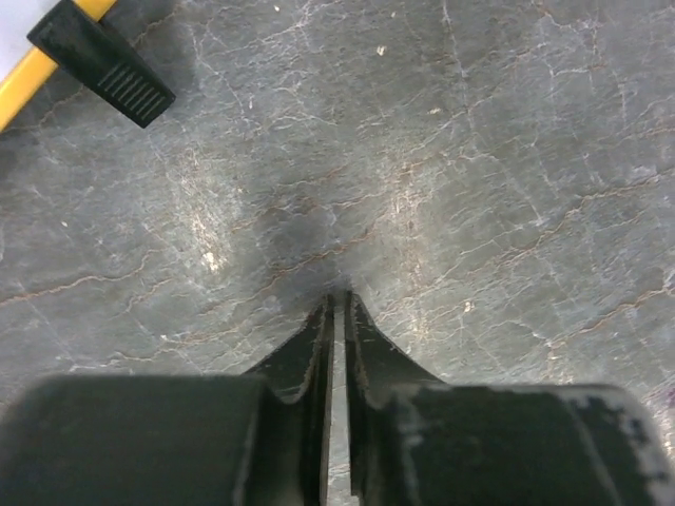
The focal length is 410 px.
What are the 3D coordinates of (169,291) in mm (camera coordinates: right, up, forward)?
(-61, -13, 145)

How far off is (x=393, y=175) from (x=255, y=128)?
0.048 m

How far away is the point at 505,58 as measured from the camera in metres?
0.136

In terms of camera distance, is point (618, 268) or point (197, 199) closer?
point (197, 199)

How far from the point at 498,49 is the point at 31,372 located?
197 millimetres

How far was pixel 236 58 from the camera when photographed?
12.7 cm

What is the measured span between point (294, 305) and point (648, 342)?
0.492ft

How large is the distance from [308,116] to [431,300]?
80mm

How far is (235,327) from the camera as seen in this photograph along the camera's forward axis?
0.496ft

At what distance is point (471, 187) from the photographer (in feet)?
0.480

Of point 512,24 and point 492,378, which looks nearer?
point 512,24

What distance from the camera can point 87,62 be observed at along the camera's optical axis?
9.6 centimetres

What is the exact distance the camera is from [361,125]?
0.448ft

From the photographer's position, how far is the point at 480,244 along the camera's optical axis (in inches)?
6.01

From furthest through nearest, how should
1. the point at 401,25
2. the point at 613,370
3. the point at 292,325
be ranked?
1. the point at 613,370
2. the point at 292,325
3. the point at 401,25

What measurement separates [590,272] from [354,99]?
11.3cm

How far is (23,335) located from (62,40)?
0.105 meters

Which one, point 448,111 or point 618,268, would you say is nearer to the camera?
point 448,111

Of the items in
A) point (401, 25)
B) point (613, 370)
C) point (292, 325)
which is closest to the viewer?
point (401, 25)

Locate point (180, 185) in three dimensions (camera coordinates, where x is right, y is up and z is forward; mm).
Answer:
(-54, 23, 135)

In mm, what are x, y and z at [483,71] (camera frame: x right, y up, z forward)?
(46, 61, 136)

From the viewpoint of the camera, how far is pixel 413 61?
133 mm

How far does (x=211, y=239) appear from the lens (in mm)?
141
